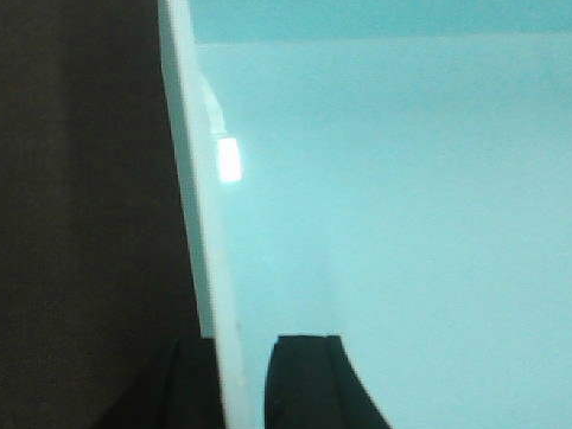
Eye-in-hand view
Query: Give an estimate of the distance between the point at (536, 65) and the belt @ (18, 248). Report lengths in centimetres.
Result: 26.8 centimetres.
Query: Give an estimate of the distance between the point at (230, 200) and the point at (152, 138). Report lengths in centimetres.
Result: 9.3 centimetres.
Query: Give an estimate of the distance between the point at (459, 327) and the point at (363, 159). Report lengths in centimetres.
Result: 7.3 centimetres.
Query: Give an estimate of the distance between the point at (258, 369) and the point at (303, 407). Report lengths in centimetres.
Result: 14.4 centimetres.
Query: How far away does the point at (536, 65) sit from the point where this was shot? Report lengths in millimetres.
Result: 262 millimetres.
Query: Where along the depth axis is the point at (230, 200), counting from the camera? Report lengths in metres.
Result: 0.247 metres.
